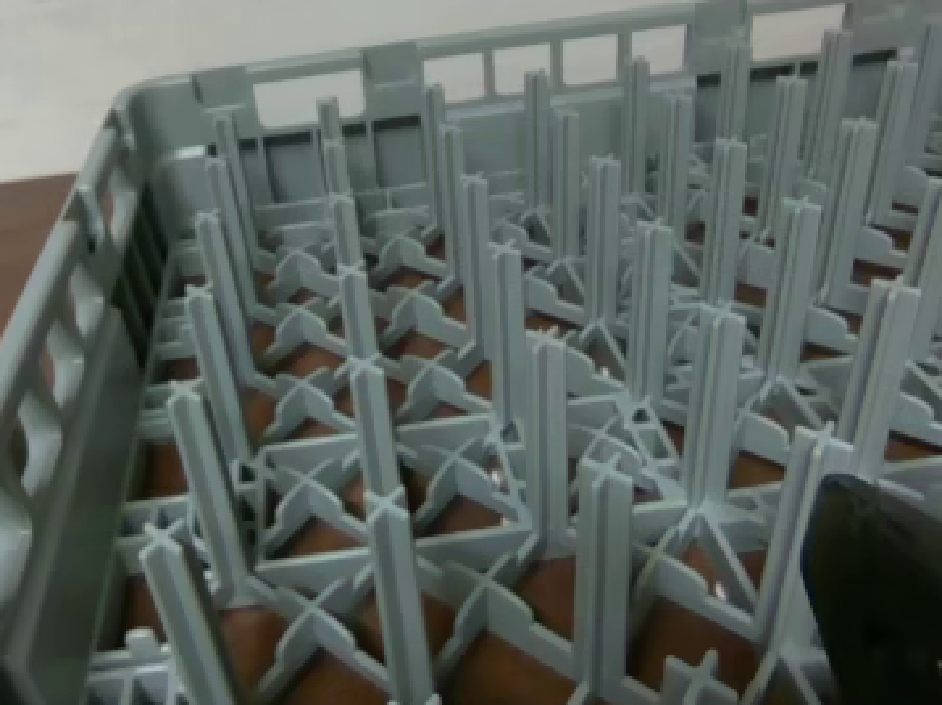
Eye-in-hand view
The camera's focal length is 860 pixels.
From the tips of the fingers, how far forward along the approach axis is the large grey plastic dishwasher rack seen at (301, 340)? (in cm) A rough figure will do. Return JSON. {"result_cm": 28}
Where does the large grey plastic dishwasher rack seen at (301, 340) sit laterally compared with the fingertips? (in cm) A rough figure will do. Return JSON. Count right as positive. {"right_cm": -4}
